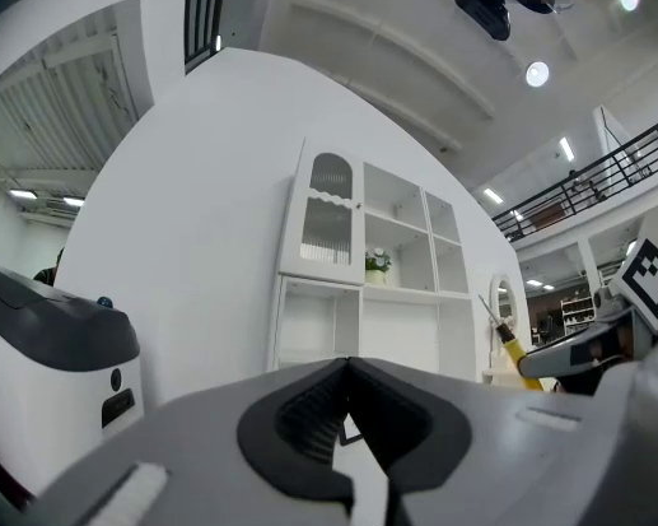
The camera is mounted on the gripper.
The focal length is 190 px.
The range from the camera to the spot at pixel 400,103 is 384.9 centimetres.
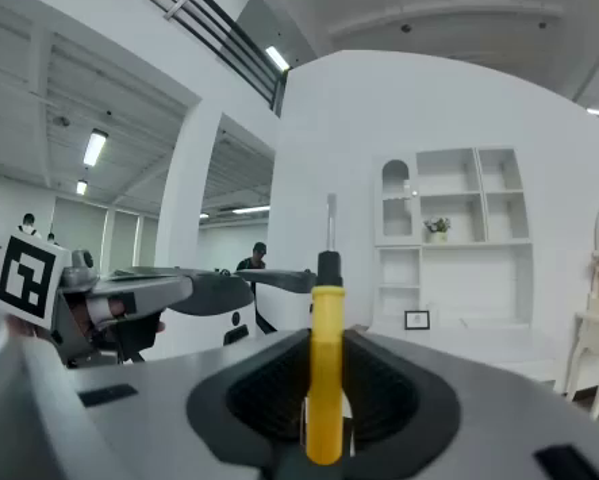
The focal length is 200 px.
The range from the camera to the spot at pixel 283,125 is 218.4 centimetres.
